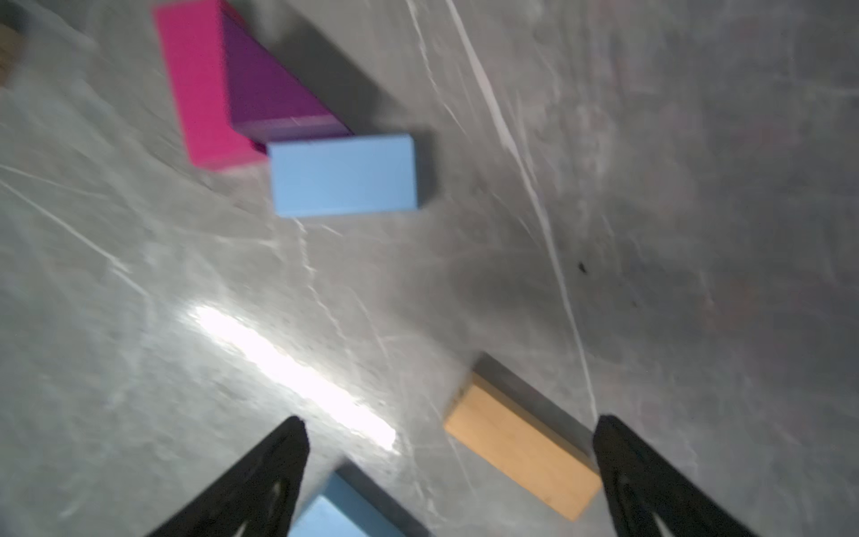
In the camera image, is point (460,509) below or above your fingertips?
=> Below.
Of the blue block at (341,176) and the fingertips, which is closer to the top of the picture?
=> The blue block at (341,176).
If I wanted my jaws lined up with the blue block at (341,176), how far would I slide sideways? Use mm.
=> 41 mm left.
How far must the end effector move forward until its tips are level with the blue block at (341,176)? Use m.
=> 0.068 m.
